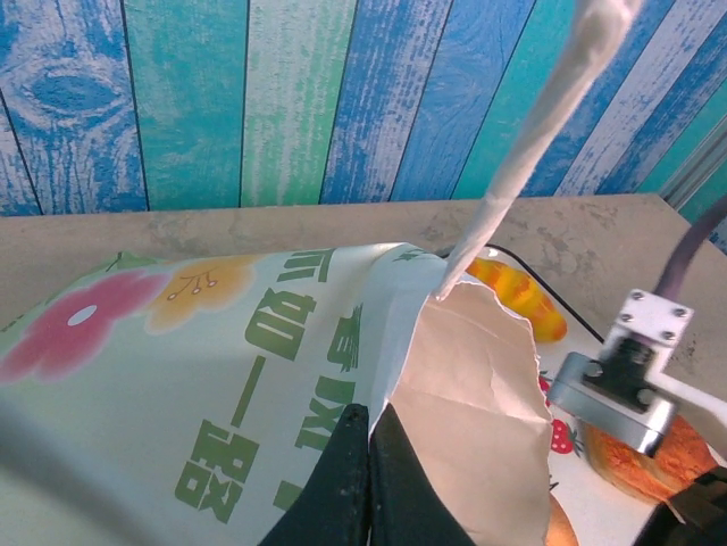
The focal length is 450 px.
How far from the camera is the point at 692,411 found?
0.494 ft

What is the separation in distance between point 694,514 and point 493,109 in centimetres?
47.3

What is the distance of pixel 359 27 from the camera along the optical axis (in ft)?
1.345

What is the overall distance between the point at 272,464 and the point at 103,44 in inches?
14.46

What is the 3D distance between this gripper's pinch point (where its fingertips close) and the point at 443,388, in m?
0.063

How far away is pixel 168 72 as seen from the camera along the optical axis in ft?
1.256

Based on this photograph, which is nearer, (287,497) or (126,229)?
(287,497)

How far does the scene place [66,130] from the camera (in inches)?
15.25

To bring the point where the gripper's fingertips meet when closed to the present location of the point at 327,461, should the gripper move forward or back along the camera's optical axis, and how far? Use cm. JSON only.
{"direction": "back", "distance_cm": 2.7}

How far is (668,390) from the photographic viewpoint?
0.504 feet

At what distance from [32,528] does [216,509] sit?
0.145 m

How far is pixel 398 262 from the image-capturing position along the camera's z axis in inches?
5.72

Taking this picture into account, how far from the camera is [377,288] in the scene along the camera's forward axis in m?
0.142

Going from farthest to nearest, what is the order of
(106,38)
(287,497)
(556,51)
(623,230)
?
(623,230) > (556,51) > (106,38) > (287,497)

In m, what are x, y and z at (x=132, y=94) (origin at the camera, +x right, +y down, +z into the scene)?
(-0.205, -0.157, 0.386)

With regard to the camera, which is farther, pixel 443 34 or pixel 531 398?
pixel 443 34

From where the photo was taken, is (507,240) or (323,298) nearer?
(323,298)

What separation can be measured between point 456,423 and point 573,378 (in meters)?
0.053

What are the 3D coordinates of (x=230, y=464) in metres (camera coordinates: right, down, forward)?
(-0.049, 0.068, 0.158)

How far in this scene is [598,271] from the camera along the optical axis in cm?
56.3

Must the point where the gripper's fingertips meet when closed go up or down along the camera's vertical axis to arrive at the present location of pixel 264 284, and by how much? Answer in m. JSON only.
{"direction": "up", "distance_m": 0.028}

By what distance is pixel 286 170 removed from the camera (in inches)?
19.47

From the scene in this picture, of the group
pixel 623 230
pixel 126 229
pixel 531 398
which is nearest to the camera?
pixel 531 398

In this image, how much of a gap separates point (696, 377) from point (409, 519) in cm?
55.6

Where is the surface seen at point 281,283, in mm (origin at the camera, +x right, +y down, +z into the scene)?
(-35, 4, 186)

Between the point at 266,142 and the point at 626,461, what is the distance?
43.7 centimetres

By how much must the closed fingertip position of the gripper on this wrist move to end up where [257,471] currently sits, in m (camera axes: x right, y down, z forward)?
(-0.037, 0.034, 0.053)
